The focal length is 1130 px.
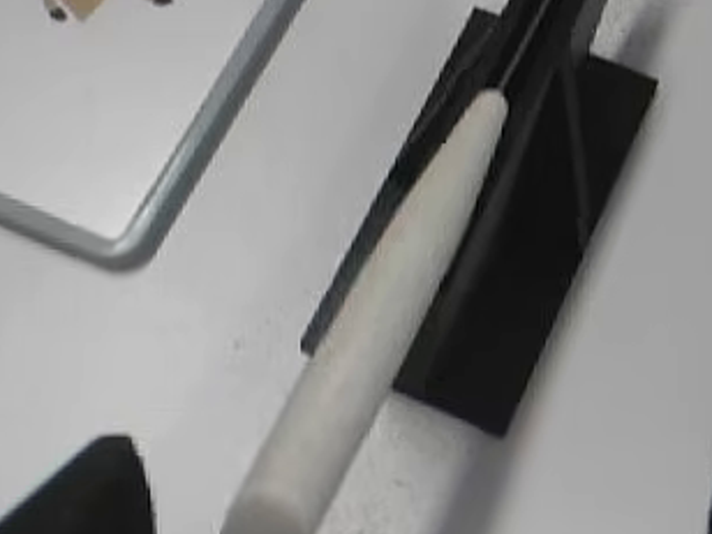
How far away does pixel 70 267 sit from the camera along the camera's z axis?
40.6 centimetres

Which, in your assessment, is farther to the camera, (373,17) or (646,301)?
(373,17)

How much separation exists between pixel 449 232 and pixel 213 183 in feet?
0.574

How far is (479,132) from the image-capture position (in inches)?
10.68

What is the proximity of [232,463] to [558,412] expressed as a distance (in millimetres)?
111

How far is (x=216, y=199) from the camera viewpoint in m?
0.417

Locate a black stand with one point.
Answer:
(516, 236)

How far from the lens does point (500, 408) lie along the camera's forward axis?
15.06 inches

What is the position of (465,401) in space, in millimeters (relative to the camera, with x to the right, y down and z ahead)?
(37, 46, 383)

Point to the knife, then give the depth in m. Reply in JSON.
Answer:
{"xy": [380, 354], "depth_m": 0.244}

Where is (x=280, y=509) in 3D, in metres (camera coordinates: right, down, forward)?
(-0.015, 0.049, 0.228)

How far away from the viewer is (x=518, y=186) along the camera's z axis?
1.149 feet

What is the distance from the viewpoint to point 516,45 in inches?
11.45

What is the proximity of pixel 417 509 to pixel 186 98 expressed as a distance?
17.2 centimetres

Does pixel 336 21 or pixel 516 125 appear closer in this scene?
pixel 516 125

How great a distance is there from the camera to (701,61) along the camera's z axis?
17.08 inches

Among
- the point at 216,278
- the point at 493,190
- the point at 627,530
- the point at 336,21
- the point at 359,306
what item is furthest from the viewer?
the point at 336,21

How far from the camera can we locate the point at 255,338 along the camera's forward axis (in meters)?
0.396
